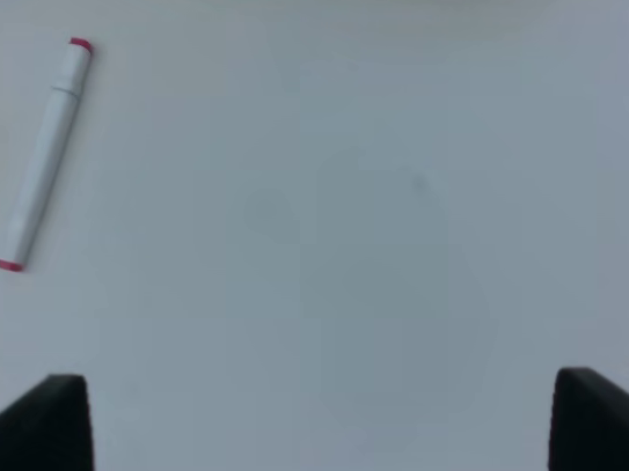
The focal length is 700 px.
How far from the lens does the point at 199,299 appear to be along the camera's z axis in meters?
0.42

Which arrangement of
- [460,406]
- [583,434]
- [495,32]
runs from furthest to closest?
[495,32] → [460,406] → [583,434]

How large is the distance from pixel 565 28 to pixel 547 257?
14.4 cm

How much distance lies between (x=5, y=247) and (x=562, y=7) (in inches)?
14.78

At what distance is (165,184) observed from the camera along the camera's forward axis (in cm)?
43.5

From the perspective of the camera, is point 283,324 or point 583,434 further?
point 283,324

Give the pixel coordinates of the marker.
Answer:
(43, 156)

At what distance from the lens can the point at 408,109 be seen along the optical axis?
0.43 m

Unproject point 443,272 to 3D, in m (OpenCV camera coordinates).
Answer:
(0.075, 0.022, 0.409)

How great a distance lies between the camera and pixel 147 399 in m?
0.41

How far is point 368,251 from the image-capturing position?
41.5cm

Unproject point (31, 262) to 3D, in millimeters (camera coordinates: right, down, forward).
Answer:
(-175, 16, 432)

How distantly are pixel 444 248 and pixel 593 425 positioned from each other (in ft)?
1.02

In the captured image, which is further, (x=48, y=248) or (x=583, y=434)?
(x=48, y=248)

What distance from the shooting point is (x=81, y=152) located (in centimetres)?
44.4

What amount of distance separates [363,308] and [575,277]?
0.12 meters

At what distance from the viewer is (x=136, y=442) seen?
40.5 centimetres

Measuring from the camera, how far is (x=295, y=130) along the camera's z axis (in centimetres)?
43.4
